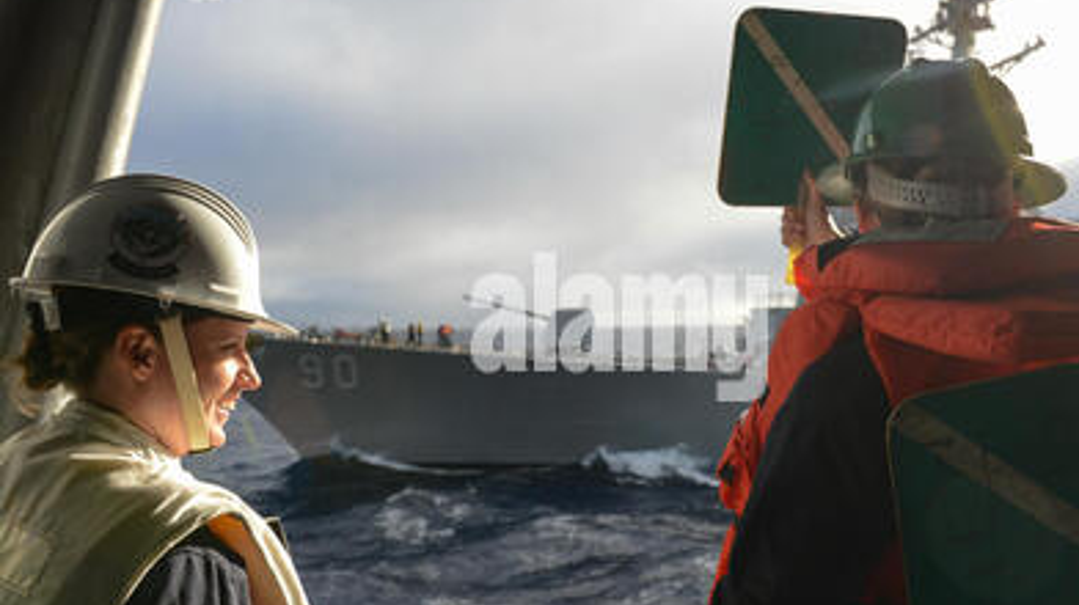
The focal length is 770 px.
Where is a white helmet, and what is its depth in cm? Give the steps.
Position in the image: (152, 265)
Edge pixels: (56, 215), (295, 331)
Size in the image = sqrt((295 - 56)^2 + (331 - 215)^2) = 266 px
True size: about 31.4 cm
Distance = focal length * true size / size in the image = 770 * 31.4 / 266 = 90.9 cm
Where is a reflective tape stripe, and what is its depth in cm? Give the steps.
Position in the image: (796, 86)
Edge pixels: (744, 15), (846, 158)
Size in the image = sqrt((846 - 744)^2 + (158 - 15)^2) = 176 px
True size: about 25.2 cm
Distance = focal length * true size / size in the image = 770 * 25.2 / 176 = 110.2 cm
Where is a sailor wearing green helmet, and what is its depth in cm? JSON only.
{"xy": [879, 358], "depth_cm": 84.3}
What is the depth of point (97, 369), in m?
0.882
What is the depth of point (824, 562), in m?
0.841
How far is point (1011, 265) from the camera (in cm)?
84.6
